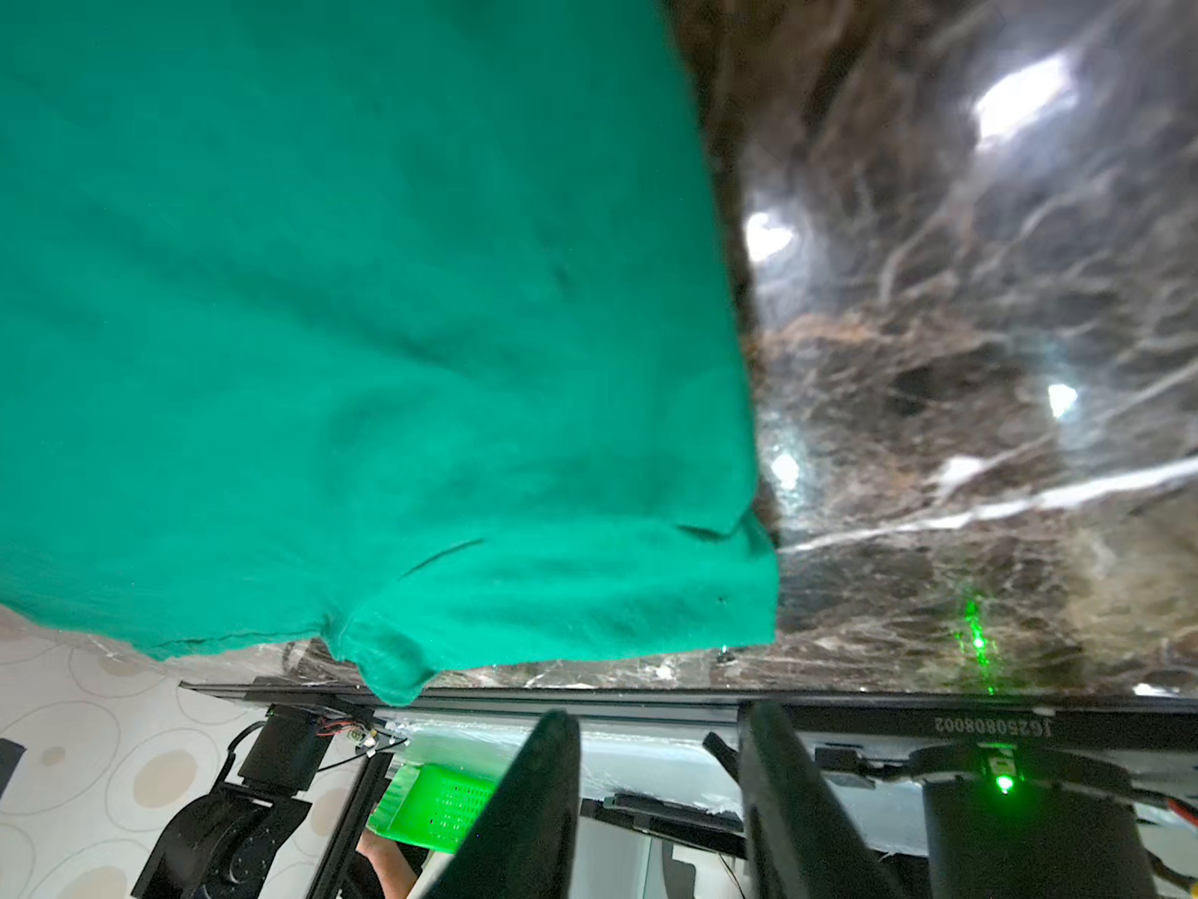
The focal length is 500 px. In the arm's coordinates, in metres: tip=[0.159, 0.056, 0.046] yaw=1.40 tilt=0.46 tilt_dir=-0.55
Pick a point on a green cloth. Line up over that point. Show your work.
Green cloth: pixel (344, 376)
Where the gripper would land: (689, 561)
Gap right in the image ≈ -0.058 m
Gap up in the image ≈ 0.049 m
Image right, in the arm's axes = (cos(yaw), sin(yaw)) = (cos(1.40), sin(1.40)) = (0.170, 0.985)
Image up, in the arm's axes = (-sin(yaw), cos(yaw)) = (-0.985, 0.170)
Move = gap right × image right + gap up × image up = -0.058 × (0.170, 0.985) + 0.049 × (-0.985, 0.170) = (-0.058, -0.049) m
Target = tip + move = (0.159, 0.056) + (-0.058, -0.049) = (0.101, 0.007) m
Distance to move = √((-0.058)² + (-0.049)²) = 0.076 m
Lined up to begin with (within 0.02 m)? 0.076 ≥ 0.02, so no
